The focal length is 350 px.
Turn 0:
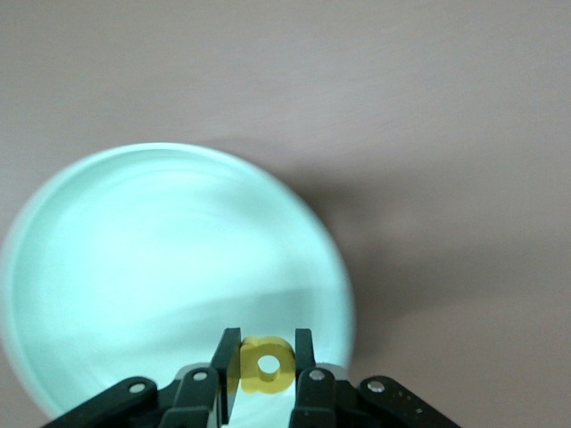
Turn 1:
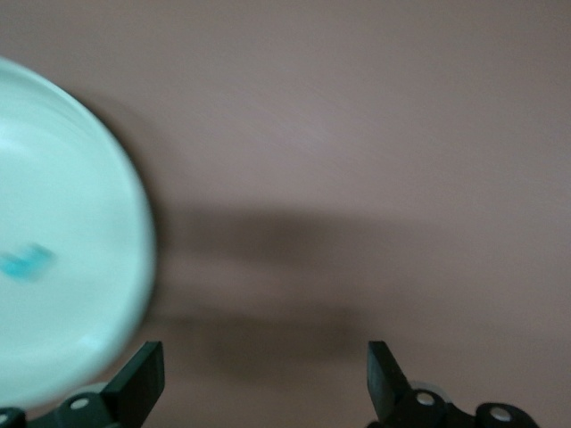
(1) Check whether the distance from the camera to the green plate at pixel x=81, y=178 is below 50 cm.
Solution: yes
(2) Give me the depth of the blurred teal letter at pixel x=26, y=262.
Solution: It's 21.0 cm away.
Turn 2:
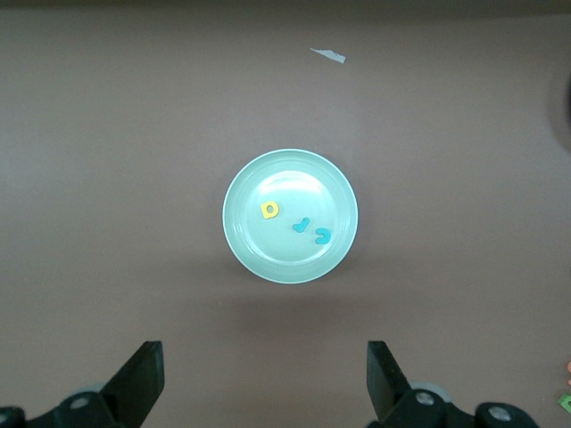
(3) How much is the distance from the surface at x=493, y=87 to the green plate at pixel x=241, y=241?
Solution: It comes to 44.6 cm.
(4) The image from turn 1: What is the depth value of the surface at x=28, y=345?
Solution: The surface at x=28, y=345 sits about 21.5 cm away.
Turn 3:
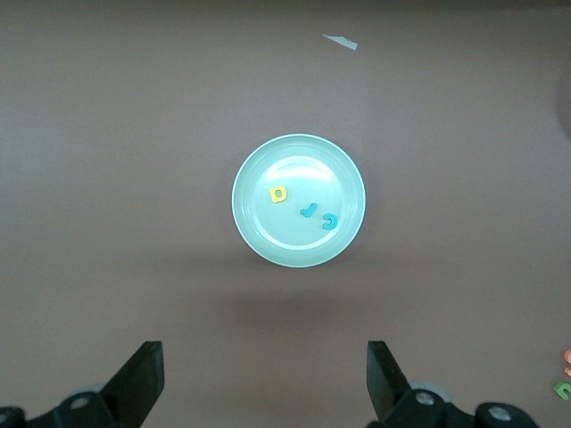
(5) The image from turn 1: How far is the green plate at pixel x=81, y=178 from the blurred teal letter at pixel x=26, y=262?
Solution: Straight line: 6.3 cm.
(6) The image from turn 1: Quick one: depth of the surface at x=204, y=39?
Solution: Depth: 20.6 cm.
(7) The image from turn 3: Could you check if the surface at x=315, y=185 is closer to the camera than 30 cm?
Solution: no
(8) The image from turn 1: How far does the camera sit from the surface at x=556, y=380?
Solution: It's 23.5 cm away.
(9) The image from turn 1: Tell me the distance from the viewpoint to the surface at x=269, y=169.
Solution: Roughly 21.5 cm from the viewpoint.
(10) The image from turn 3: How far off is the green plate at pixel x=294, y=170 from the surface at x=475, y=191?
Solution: Around 28.3 cm, point to point.
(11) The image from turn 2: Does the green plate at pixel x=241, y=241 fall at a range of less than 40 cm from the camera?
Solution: no
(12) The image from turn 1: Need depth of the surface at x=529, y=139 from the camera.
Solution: Its depth is about 21.8 cm.
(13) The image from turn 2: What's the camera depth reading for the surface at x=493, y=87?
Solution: Depth: 51.8 cm.
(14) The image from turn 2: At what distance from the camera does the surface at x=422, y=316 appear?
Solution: The surface at x=422, y=316 sits about 53.6 cm away.
